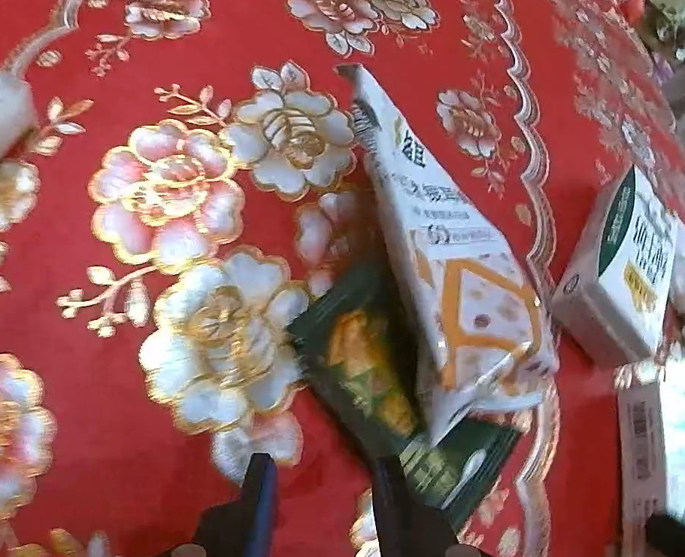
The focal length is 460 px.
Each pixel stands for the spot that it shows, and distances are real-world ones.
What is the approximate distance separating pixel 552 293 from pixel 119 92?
0.212 m

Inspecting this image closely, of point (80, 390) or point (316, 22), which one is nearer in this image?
point (80, 390)

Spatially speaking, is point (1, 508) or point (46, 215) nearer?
point (1, 508)

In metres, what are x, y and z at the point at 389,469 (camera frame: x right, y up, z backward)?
(0.012, -0.045, -0.104)

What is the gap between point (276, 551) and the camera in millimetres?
122

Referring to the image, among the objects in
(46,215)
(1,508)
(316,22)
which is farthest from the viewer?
(316,22)

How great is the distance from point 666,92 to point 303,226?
1128 mm

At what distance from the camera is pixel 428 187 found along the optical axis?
169 millimetres

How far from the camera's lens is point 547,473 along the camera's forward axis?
0.169 m

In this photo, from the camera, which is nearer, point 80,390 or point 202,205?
point 80,390

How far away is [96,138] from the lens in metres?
0.153

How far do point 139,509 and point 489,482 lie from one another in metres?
0.118

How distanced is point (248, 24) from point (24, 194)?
5.33 inches

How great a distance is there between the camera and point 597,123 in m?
0.305

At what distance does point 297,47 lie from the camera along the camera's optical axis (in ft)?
0.687

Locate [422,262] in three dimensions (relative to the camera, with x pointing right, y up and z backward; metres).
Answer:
(0.026, 0.006, -0.149)

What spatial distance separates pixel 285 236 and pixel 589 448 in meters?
0.164

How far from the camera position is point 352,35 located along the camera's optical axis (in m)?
0.228

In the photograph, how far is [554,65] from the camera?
1.039 feet

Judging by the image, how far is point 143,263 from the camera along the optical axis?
0.142m

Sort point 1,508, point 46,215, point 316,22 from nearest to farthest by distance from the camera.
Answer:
point 1,508, point 46,215, point 316,22

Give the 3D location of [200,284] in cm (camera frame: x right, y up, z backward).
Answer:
(-4.6, -0.1, -14.6)

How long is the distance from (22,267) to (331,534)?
13.4 cm
